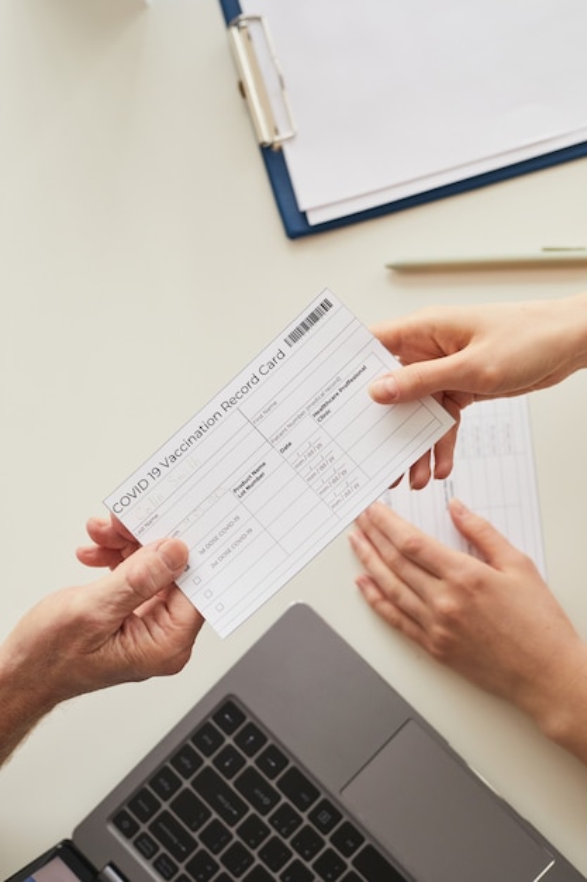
[request] Could you work out the distance between the laptop key at (220, 796) and the printed form paper at (276, 462), in centimetres? Answer in JSON.
[reply] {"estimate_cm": 24.1}
[request] So which is larger, the laptop touchpad area or else the laptop key at (220, 796)? Answer in JSON.
[reply] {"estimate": "laptop touchpad area"}
[request] Between the printed form paper at (276, 462) and the metal clip on clipboard, who has larger size in reality? Answer in JSON.
[reply] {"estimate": "printed form paper"}
